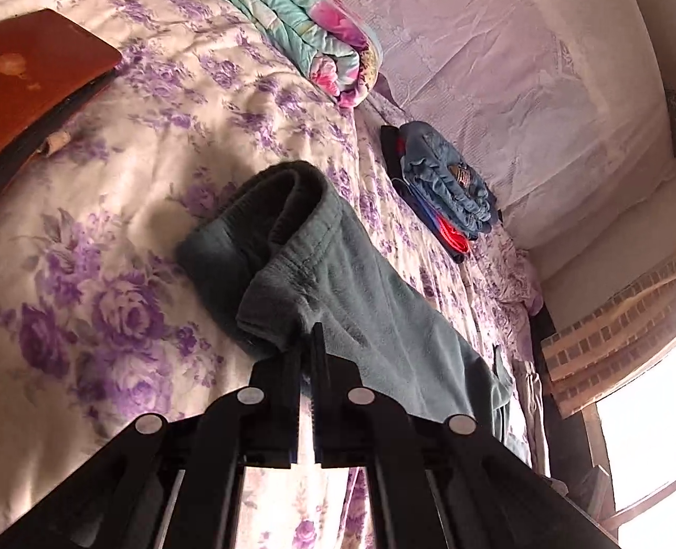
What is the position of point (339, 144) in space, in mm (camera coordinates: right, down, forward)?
(3, -142, 333)

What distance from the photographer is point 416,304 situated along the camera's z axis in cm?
25.9

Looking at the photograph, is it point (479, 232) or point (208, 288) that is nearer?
point (208, 288)

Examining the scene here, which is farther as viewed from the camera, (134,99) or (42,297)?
(134,99)

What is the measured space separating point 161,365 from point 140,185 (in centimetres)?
7.5

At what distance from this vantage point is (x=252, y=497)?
0.287ft

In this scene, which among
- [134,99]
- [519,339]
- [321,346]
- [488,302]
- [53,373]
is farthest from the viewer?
[519,339]

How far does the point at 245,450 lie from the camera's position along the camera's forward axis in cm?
6.3

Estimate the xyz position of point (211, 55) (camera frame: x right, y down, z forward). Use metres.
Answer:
(-0.107, -0.193, 0.220)

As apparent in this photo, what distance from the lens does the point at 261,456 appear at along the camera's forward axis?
0.208 feet

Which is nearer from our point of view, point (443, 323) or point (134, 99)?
point (134, 99)

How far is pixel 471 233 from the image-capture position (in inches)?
23.09

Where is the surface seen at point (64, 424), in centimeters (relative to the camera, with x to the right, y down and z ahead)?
(-6.9, 4.1, 5.4)

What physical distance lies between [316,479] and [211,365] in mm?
66

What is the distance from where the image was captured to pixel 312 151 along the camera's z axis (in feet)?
0.89

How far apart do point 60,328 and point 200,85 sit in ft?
0.66

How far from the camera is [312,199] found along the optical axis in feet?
0.52

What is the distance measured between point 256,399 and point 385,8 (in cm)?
88.7

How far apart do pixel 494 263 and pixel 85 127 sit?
1024mm

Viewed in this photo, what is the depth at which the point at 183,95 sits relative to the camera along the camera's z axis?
0.17 metres

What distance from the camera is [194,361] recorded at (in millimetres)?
99

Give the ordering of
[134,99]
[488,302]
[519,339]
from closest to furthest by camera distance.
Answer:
[134,99], [488,302], [519,339]

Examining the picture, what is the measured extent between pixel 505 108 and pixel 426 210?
0.50m
